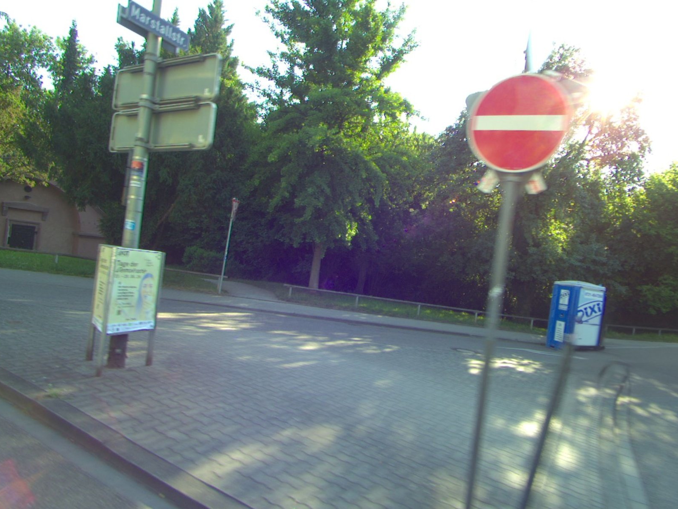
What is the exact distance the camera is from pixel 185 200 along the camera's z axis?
47.6 feet

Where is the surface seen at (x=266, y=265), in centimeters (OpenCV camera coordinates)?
(-548, 84, 3187)

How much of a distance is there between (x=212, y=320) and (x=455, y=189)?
35.3 feet

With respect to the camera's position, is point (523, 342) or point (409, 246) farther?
point (409, 246)

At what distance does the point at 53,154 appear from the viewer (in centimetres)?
1473

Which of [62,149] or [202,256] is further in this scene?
[202,256]

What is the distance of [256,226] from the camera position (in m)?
25.4

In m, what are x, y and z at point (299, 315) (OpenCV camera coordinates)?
(-1.22, 1.83, 13.03)

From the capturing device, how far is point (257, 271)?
34978 mm

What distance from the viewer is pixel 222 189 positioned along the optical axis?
15.0m

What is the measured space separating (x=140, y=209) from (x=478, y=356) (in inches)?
292

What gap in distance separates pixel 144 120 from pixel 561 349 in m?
13.7

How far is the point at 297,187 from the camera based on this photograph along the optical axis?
15410 mm

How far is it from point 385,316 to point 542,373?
7671 mm

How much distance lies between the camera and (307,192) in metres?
14.7

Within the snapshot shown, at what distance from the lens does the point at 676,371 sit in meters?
12.4

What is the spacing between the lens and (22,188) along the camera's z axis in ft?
76.4

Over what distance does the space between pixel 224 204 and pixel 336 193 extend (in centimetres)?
426

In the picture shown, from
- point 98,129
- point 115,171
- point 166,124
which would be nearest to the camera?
point 166,124

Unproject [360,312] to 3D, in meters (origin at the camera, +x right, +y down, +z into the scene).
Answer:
(0.79, 2.05, 15.22)

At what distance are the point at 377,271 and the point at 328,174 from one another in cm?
1663

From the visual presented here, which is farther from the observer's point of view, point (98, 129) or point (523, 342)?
point (523, 342)

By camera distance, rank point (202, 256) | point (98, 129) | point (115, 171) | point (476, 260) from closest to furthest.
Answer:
1. point (98, 129)
2. point (115, 171)
3. point (476, 260)
4. point (202, 256)
